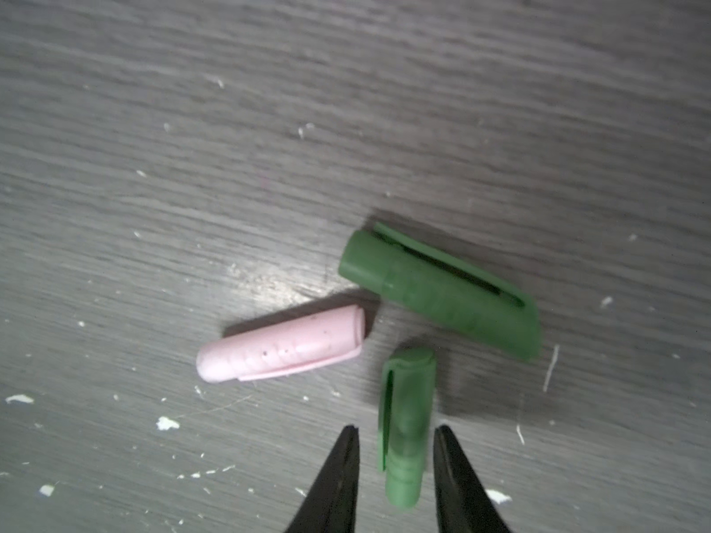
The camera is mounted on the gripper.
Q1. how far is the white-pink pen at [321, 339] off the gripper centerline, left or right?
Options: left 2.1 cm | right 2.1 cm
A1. left 2.1 cm

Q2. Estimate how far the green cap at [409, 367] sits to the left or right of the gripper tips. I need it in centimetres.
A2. right 0.5 cm

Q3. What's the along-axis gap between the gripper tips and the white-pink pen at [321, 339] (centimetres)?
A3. 0.7 cm

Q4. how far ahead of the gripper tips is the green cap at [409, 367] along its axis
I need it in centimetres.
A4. 0.6 cm

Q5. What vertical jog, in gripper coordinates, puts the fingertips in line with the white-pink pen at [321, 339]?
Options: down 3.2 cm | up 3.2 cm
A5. up 3.2 cm

